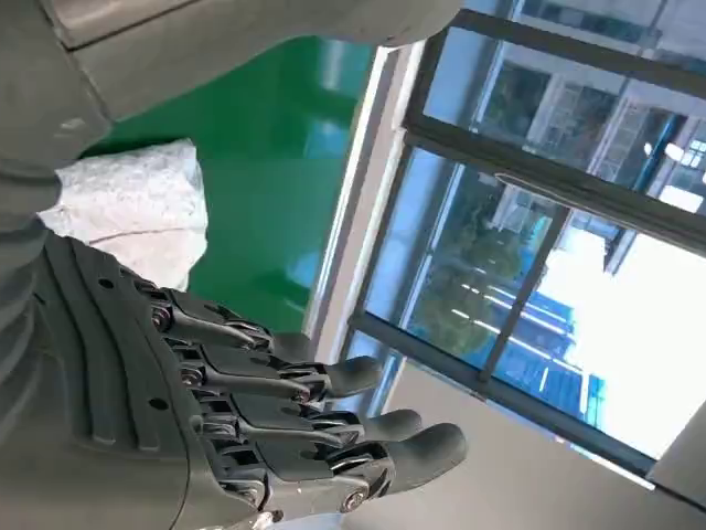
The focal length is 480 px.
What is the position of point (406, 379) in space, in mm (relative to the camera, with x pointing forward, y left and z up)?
(3339, -376, -803)

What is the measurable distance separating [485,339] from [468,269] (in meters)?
0.492

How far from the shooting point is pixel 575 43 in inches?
95.81

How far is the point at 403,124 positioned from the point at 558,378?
1.869 meters

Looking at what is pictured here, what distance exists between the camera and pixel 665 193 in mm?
2447

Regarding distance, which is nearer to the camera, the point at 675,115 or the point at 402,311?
the point at 675,115

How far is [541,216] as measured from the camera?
9.099 ft

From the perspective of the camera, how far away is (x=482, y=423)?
3.120 m

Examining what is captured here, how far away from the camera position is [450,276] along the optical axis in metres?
3.153

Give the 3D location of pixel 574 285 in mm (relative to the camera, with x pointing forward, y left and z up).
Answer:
(2789, -1311, -122)

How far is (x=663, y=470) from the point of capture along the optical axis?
8.682ft

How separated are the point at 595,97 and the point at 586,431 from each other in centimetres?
198.4

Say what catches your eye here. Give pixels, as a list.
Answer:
- pale parcel (134, 204)
- green belt (270, 166)

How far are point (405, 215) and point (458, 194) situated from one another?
38.7 cm

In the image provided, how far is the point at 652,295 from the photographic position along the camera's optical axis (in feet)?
8.526

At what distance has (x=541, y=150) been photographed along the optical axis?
105.12 inches
